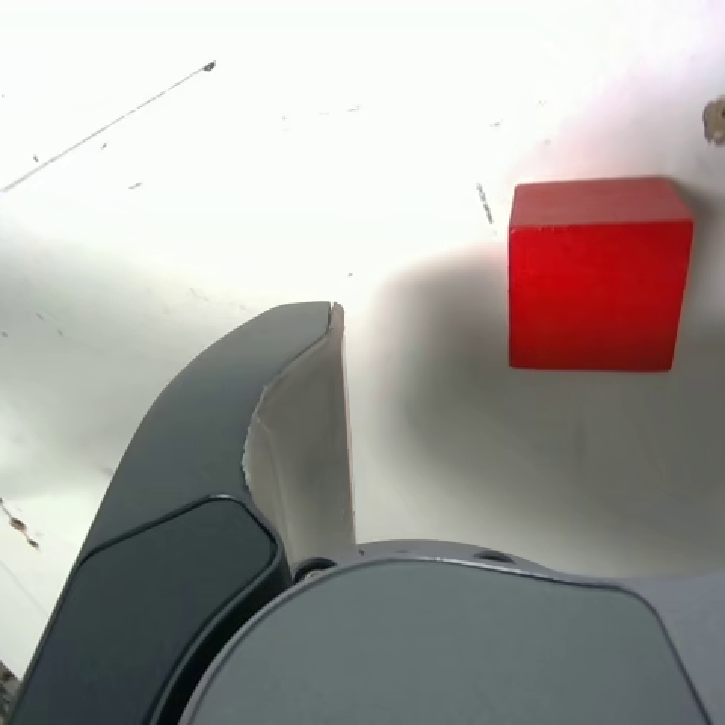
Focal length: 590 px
### Looking at the picture, what's the actual width of the red cube seen at [598, 272]? Roughly is fine.
Around 4 cm.

### What distance separates the red cube seen at [598, 272] from the camera? Roughly is fine.
Around 14 cm.

